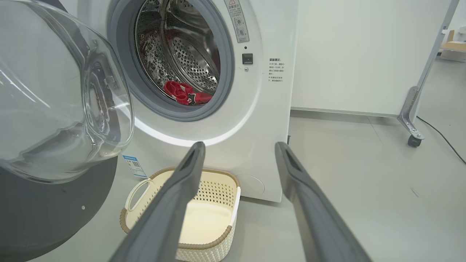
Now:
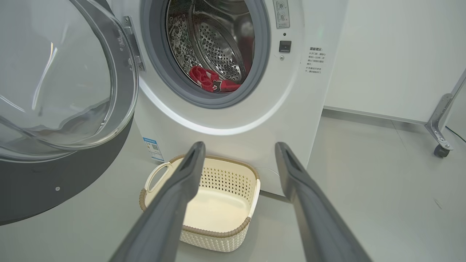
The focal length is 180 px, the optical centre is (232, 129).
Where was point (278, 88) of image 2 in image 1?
[247, 97]
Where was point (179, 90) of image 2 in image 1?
[153, 106]
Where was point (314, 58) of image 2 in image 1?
[274, 68]
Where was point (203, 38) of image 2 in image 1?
[177, 51]
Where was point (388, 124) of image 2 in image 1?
[363, 119]
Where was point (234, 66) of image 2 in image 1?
[211, 77]
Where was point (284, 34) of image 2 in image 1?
[245, 47]
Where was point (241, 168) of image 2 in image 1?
[222, 177]
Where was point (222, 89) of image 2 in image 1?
[197, 101]
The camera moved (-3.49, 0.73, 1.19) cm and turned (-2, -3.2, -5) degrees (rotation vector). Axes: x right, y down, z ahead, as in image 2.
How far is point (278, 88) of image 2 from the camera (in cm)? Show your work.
Match in image 1: (247, 97)
Lens distortion: small
Corrected for the turn = (247, 97) rotated by (2, 3.2, 5) degrees = (260, 92)
Shift in x = 260 - 278 = -18 px
Pixels from centre = 260 - 232 = 28 px
Depth = (focal length * move right - pixels from centre * move ahead) / shift = (180 * (-3.49) - 28 * 1.19) / (-18) = (-628.2 - 33.32) / (-18) = -661.52 / (-18) = 36.8 cm
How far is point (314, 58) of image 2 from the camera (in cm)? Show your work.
Match in image 1: (274, 68)
Lens distortion: small
Corrected for the turn = (274, 68) rotated by (2, 3.2, 5) degrees = (291, 64)
Shift in x = 291 - 314 = -23 px
Pixels from centre = 291 - 232 = 59 px
Depth = (focal length * move right - pixels from centre * move ahead) / shift = (180 * (-3.49) - 59 * 1.19) / (-23) = (-628.2 - 70.21) / (-23) = -698.41 / (-23) = 30.4 cm
